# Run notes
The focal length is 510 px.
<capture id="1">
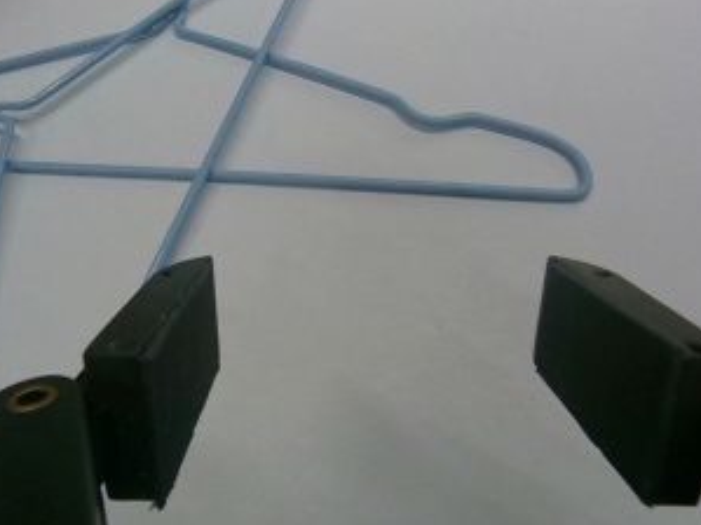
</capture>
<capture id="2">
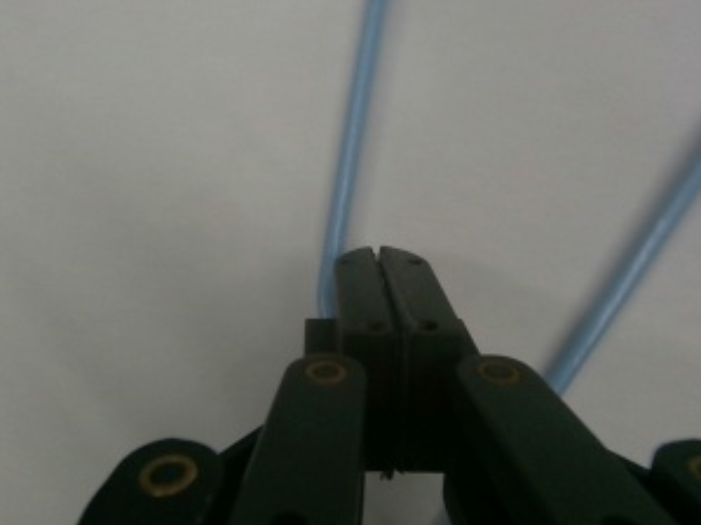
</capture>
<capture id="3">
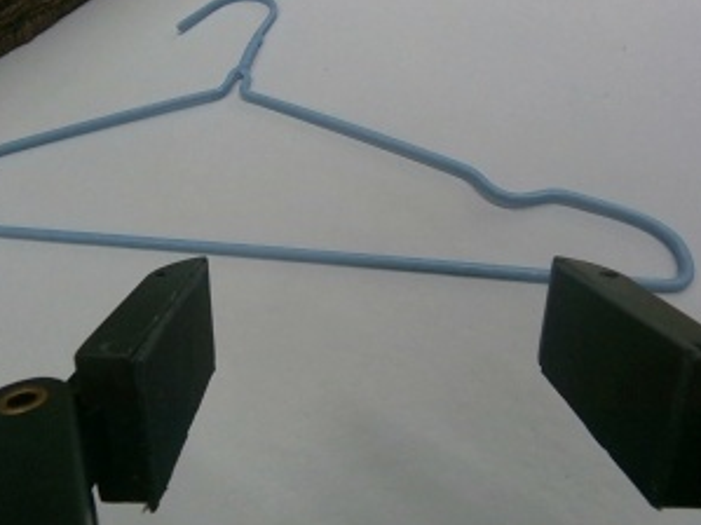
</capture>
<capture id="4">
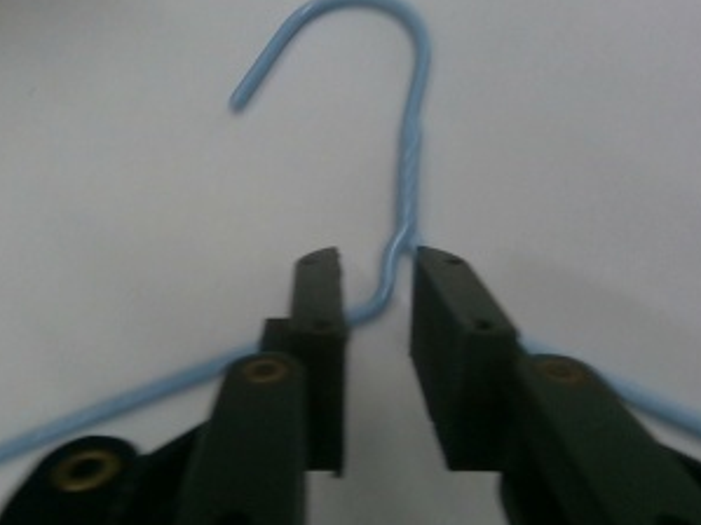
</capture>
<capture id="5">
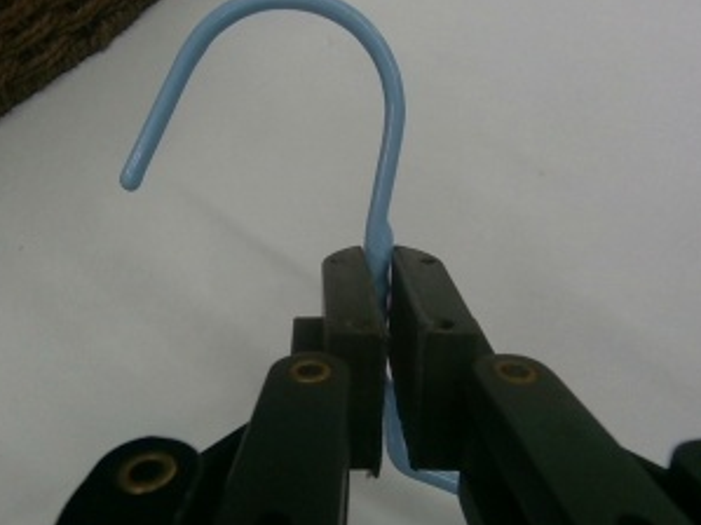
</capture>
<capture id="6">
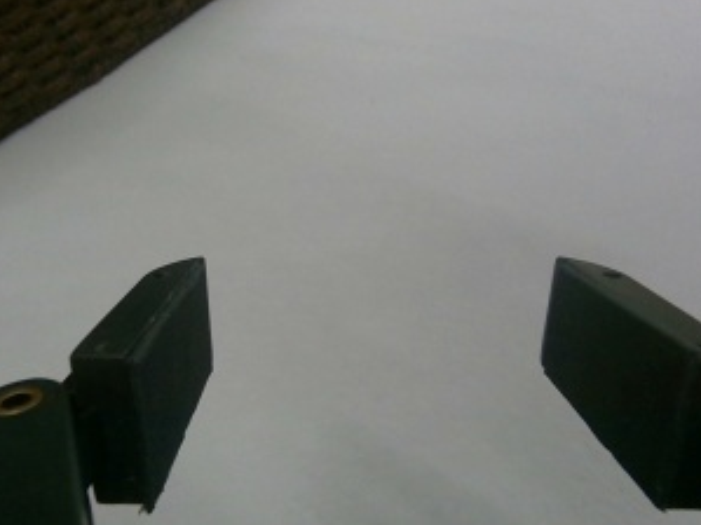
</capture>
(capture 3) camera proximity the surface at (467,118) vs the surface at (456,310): The surface at (456,310).
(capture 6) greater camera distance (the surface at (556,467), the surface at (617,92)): The surface at (617,92).
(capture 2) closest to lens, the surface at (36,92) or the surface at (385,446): The surface at (385,446).
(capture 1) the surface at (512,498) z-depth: 14 cm.
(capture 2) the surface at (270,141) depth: 14 cm.
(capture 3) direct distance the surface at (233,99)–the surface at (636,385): 24 cm.
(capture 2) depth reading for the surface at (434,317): 8 cm.
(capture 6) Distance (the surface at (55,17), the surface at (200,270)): 32 cm.
